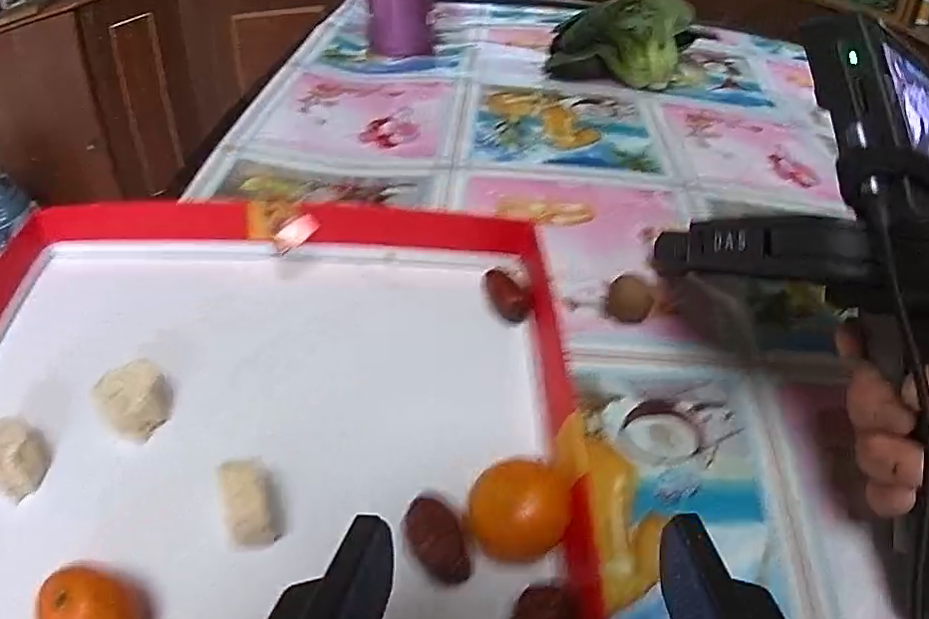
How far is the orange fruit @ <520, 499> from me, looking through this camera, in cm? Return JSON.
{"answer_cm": 18.1}

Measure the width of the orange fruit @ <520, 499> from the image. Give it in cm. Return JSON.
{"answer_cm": 3.2}

